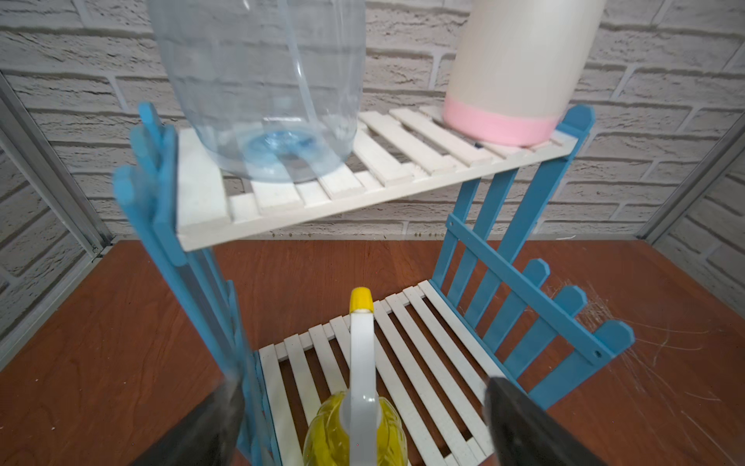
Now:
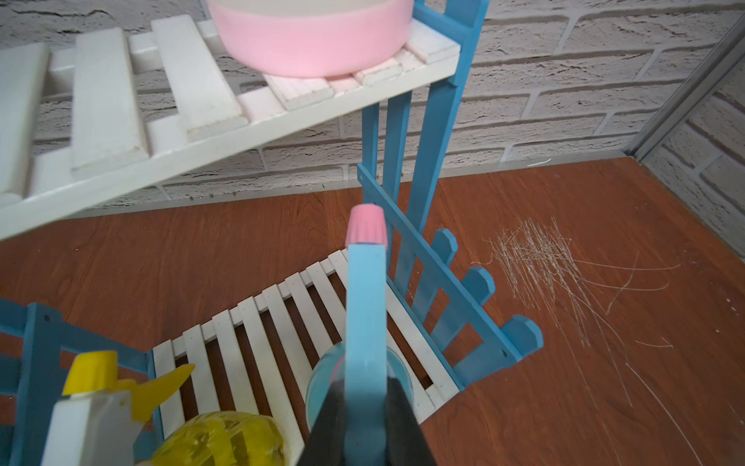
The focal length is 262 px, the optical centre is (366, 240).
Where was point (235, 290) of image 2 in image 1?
[321, 311]
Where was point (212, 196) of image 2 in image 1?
[291, 235]
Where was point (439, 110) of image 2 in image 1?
[547, 176]
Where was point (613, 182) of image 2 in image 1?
[633, 258]
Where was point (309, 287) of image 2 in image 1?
[389, 313]
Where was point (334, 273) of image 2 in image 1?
[410, 304]
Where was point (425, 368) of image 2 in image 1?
hidden
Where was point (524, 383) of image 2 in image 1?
[592, 419]
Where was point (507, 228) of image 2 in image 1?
[550, 285]
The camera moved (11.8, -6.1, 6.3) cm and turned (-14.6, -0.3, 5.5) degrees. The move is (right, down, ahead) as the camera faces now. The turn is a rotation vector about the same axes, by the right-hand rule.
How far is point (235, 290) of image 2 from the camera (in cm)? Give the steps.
Match in image 1: (321, 311)
Lens distortion: small
Corrected for the turn = (321, 311) rotated by (14.6, 0.3, -5.5) degrees = (328, 246)
Parallax in x = 328 - 235 = 93 px
Pixels from centre = 328 - 366 = -38 px
Depth = (focal length * move right - pixels from centre * move ahead) / parallax = (262 * 11.8 - (-38) * 6.3) / 93 = (3091.6 - (-239.4)) / 93 = 3331 / 93 = 35.8 cm
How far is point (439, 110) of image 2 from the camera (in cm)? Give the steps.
Match in image 1: (547, 176)
Lens distortion: small, but non-square pixels can throw off triangulation
Depth ~ 15.5 cm
